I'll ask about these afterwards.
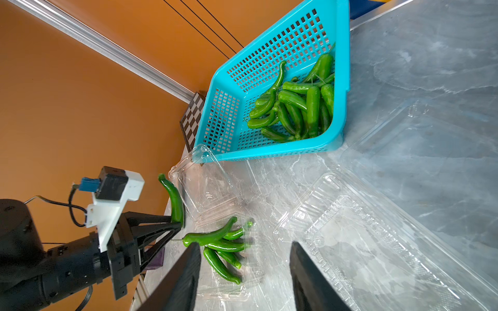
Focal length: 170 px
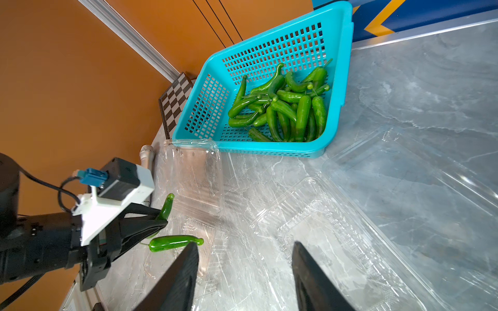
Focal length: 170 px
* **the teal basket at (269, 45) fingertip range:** 407 millimetres.
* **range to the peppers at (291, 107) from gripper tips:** 290 millimetres.
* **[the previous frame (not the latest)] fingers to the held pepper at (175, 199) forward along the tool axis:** 170 millimetres.
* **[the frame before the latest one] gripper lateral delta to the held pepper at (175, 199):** Left by 119 millimetres.
